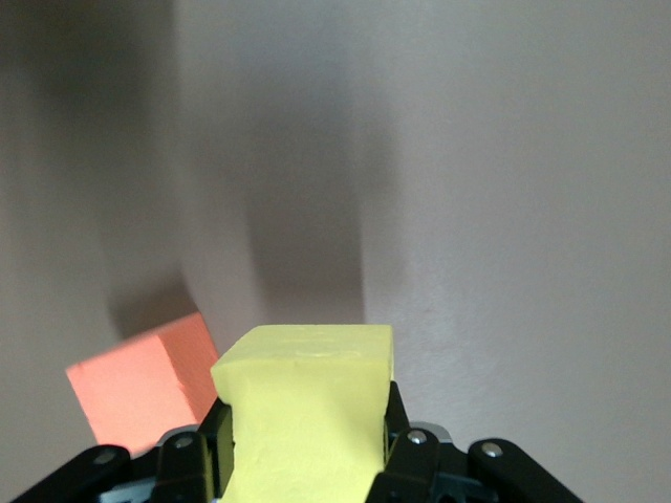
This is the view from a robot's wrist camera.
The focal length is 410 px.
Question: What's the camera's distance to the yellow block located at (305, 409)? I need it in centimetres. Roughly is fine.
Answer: 13 cm.

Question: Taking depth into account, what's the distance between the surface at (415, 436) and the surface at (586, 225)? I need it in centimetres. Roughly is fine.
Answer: 22 cm.

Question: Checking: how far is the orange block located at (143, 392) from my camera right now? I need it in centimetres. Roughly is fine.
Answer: 23 cm.

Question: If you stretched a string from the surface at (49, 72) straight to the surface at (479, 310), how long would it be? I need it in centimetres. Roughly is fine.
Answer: 34 cm.

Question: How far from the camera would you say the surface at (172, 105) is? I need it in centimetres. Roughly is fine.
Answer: 27 cm.

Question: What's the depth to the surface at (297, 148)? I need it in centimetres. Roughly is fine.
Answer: 27 cm.

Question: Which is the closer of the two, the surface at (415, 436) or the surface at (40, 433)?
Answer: The surface at (415, 436).

